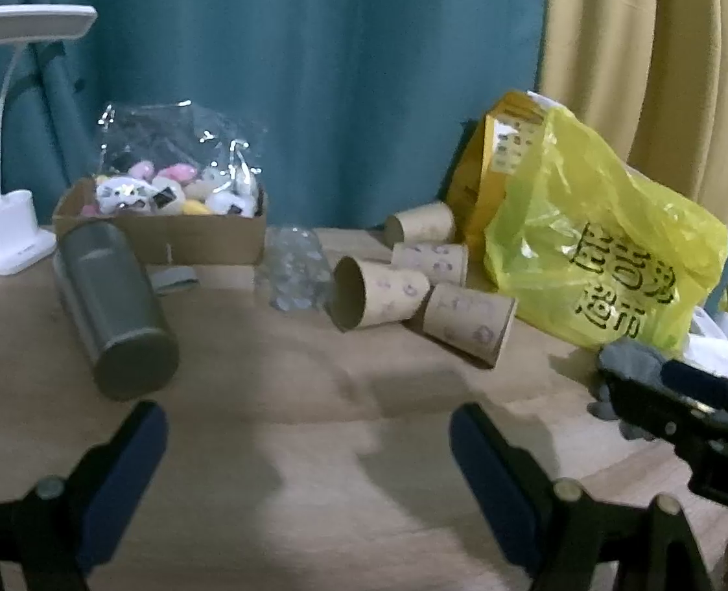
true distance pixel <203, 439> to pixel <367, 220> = 0.417 m
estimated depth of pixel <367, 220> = 0.589 m
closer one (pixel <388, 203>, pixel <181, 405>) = pixel <181, 405>
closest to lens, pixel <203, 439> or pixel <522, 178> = pixel <203, 439>
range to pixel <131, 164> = 0.384 m
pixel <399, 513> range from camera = 0.234 m
